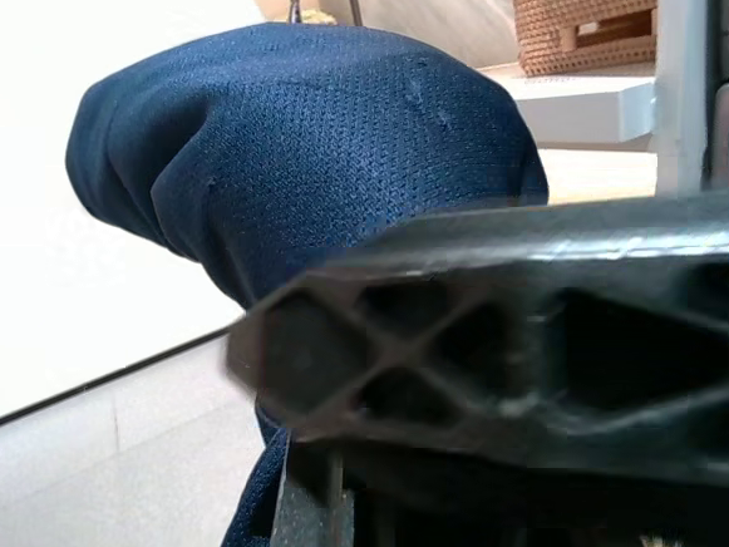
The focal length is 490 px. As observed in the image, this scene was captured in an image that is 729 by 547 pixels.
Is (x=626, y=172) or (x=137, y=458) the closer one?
(x=626, y=172)

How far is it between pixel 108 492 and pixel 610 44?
142.7 centimetres

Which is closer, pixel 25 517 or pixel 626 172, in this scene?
pixel 626 172

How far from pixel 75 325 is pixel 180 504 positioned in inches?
33.01

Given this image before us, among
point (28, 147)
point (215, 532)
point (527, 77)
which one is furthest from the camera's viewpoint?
point (28, 147)

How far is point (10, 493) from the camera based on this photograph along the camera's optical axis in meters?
1.32

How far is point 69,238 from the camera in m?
1.58

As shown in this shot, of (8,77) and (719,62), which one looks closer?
(719,62)

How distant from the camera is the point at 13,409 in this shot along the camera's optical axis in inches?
64.70

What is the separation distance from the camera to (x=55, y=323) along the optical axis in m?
1.63

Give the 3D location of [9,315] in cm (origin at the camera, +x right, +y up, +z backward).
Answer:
(-114.2, -13.6, -155.7)

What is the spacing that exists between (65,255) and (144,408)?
0.56m

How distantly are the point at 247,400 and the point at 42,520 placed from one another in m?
0.58

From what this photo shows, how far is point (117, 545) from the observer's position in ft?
3.55

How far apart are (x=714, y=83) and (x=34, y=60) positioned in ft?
5.52

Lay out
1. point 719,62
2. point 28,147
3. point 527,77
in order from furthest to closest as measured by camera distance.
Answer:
point 28,147 > point 527,77 > point 719,62

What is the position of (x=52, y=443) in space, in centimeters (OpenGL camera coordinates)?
(-96.2, -52.5, -149.1)

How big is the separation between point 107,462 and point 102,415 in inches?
10.46

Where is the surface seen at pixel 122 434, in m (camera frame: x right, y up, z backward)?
(-0.729, -0.487, -1.464)

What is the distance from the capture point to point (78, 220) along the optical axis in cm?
157.5

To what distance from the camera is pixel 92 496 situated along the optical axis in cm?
124.5

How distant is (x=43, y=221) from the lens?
1529mm

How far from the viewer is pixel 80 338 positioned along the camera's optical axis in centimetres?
168.3
